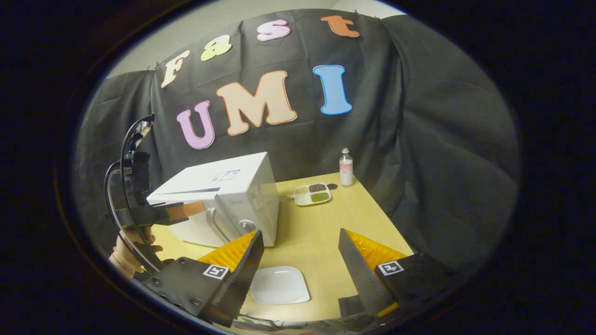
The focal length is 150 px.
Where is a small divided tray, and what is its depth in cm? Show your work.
Position in the image: (311, 194)
Edge pixels: (292, 197), (329, 191)
Apparent size = sqrt((329 - 292)^2 + (197 - 191)^2) = 37 px
Physical size: about 16.3 cm
Depth = focal length * physical size / apparent size = 150 * 16.3 / 37 = 66.1 cm
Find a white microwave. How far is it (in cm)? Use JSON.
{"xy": [230, 183], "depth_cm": 34.0}
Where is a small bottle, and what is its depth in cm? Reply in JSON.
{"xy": [346, 166], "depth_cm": 61.3}
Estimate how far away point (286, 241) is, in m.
0.423
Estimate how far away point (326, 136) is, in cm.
71.7
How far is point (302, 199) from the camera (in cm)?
61.9
